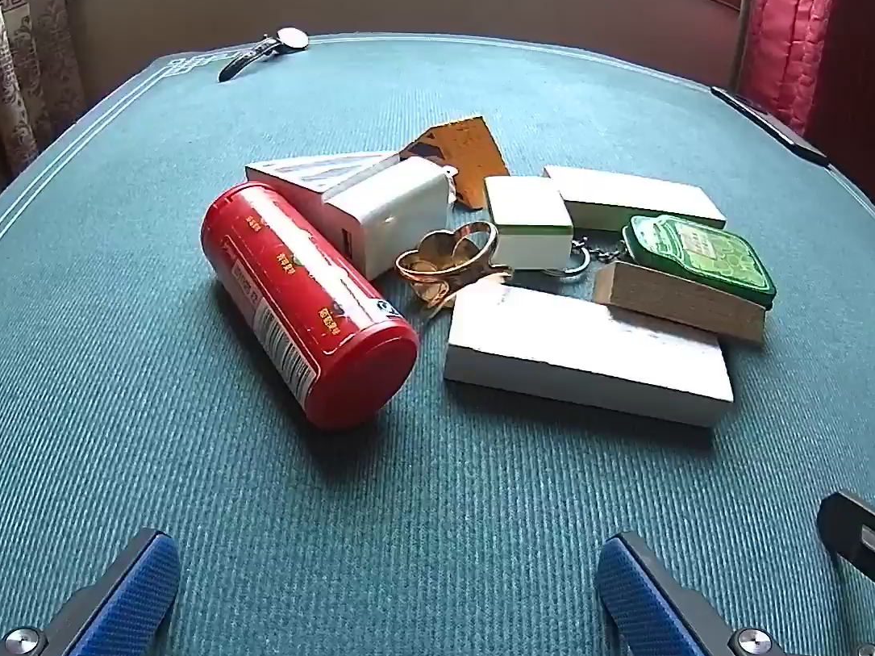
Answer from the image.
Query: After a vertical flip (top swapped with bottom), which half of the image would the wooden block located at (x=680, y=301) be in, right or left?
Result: right
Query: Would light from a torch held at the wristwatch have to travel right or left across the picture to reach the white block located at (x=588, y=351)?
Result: right
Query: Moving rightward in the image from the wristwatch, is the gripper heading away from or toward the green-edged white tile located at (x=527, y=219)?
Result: toward
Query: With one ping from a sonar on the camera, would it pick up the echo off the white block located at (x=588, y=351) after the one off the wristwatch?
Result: no
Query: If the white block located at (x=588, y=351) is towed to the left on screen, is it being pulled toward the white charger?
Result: yes
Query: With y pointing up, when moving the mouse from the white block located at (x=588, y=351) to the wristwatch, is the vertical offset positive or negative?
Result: positive
